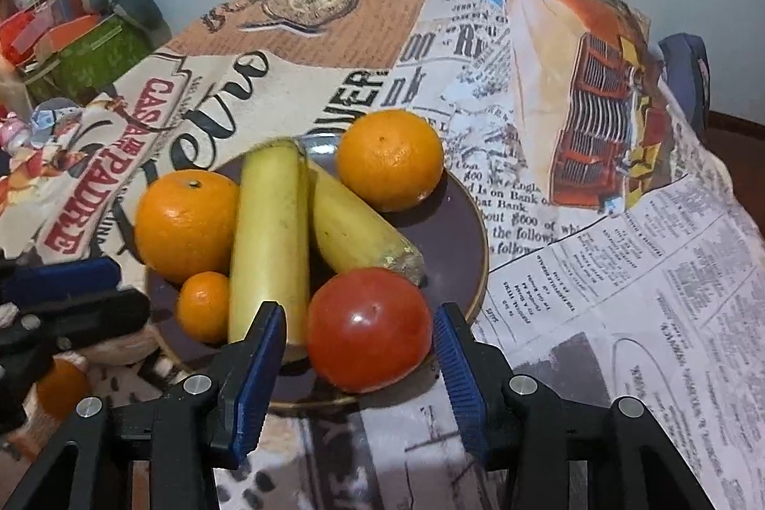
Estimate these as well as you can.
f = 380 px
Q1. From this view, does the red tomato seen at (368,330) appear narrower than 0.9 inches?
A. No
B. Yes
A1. A

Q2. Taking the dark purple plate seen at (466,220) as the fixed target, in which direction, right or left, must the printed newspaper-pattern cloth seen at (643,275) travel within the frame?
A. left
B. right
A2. A

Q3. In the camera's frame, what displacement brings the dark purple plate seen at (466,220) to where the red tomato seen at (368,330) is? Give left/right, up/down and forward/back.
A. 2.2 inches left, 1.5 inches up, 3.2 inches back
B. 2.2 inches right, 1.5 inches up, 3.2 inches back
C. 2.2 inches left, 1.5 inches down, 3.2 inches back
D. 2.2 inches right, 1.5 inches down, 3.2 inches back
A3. C

